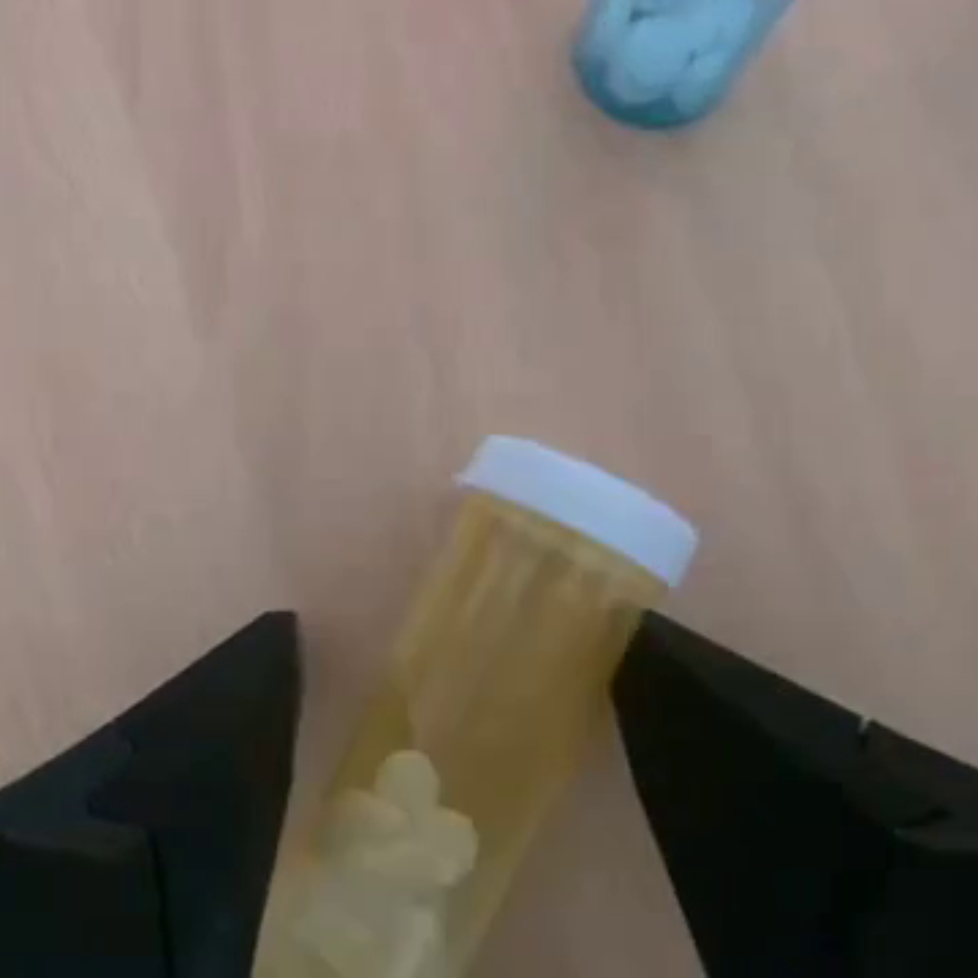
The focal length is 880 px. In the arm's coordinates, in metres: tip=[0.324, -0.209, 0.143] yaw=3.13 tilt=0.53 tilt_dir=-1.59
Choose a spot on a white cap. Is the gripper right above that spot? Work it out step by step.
White cap: pixel (517, 471)
Spot straight below the gripper: (452, 643)
Error right in the image ≈ 0.007 m
Error up in the image ≈ 0.020 m
Image right, in the arm's axes = (cos(yaw), sin(yaw)) = (cos(3.13), sin(3.13)) = (-1.000, 0.012)
Image up, in the arm's axes = (-sin(yaw), cos(yaw)) = (-0.012, -1.000)
Move = error right · image right + error up · image up = 0.007 · (-1.000, 0.012) + 0.020 · (-0.012, -1.000) = (-0.007, -0.020) m
New position = tip + move = (0.324, -0.209) + (-0.007, -0.020) = (0.317, -0.229) m
Length of the move = √((-0.007)² + (-0.020)²) = 0.021 m
Lined up (within 0.02 m)? 0.021 ≥ 0.02, so no
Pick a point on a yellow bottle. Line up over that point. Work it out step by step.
Yellow bottle: pixel (566, 555)
Spot straight below the gripper: (452, 643)
Error right in the image ≈ 0.011 m
Error up in the image ≈ 0.009 m
Image right, in the arm's axes = (cos(yaw), sin(yaw)) = (cos(3.13), sin(3.13)) = (-1.000, 0.012)
Image up, in the arm's axes = (-sin(yaw), cos(yaw)) = (-0.012, -1.000)
Move = error right · image right + error up · image up = 0.011 · (-1.000, 0.012) + 0.009 · (-0.012, -1.000) = (-0.011, -0.009) m
New position = tip + move = (0.324, -0.209) + (-0.011, -0.009) = (0.313, -0.218) m
Length of the move = √((-0.011)² + (-0.009)²) = 0.014 m
Lined up before the move (within 0.02 m)? 0.014 < 0.02, so yes
